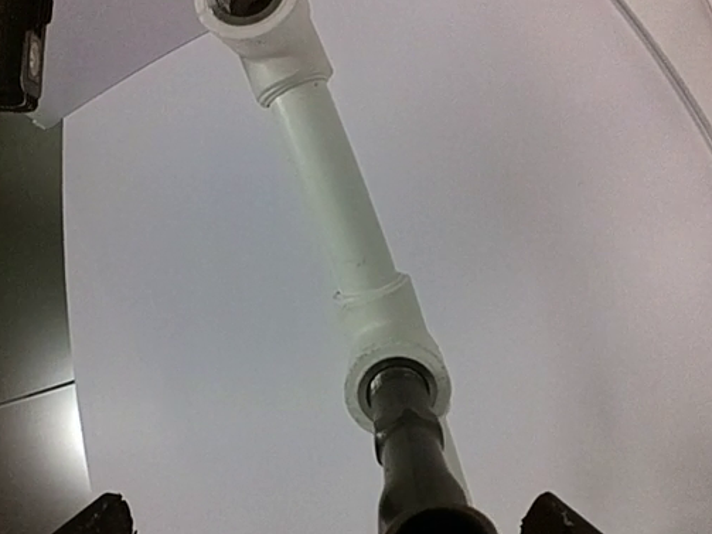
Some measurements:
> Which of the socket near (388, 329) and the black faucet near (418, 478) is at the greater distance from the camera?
the socket
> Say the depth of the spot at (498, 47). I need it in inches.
about 22.8 in
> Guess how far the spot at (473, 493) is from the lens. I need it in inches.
about 17.9 in
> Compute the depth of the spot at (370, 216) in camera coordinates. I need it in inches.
about 7.5 in
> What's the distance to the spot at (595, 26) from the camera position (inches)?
about 21.7 in
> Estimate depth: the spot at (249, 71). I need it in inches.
about 7.1 in
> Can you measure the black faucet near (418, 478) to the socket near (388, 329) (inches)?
about 3.4 in
